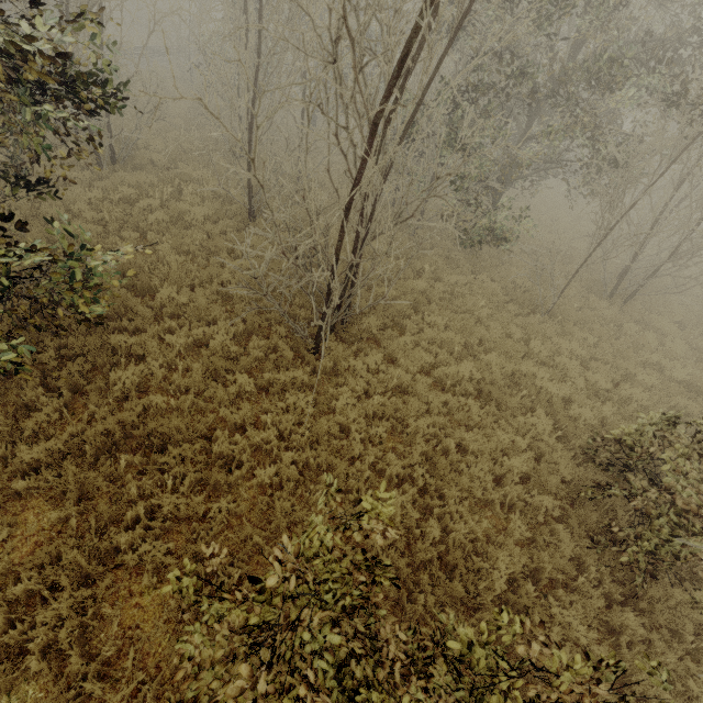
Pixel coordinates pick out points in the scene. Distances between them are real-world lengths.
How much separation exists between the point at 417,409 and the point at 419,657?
460cm

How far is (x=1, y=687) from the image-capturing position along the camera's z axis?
337cm

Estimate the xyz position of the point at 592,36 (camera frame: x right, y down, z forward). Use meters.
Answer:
(5.53, -7.21, 8.05)

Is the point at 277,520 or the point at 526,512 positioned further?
the point at 526,512

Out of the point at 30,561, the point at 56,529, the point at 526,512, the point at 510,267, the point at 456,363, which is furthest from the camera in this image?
the point at 510,267

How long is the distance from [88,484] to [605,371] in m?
11.1

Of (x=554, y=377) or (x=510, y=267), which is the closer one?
(x=554, y=377)

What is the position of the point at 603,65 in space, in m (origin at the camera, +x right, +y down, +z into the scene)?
(6.02, -6.83, 8.39)

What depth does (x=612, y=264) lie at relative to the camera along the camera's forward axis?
16422mm

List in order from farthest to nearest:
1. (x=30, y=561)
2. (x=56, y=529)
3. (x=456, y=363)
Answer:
1. (x=456, y=363)
2. (x=56, y=529)
3. (x=30, y=561)

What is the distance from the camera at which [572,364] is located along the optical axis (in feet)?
28.9

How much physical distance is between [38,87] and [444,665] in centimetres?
715

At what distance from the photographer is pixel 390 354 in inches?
326

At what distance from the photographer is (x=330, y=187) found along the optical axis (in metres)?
15.2

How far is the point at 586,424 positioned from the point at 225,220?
11.1 metres

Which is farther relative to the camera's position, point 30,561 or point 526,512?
point 526,512

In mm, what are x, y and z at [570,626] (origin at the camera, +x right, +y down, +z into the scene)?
(2866, 3599, 4598)

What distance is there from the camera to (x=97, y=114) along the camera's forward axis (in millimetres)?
5555

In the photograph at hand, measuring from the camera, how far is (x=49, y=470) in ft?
15.3

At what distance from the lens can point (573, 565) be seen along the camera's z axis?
5.61 meters

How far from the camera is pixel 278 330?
7781 millimetres

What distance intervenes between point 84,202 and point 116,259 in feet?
20.9

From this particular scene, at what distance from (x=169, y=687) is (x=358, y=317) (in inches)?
273
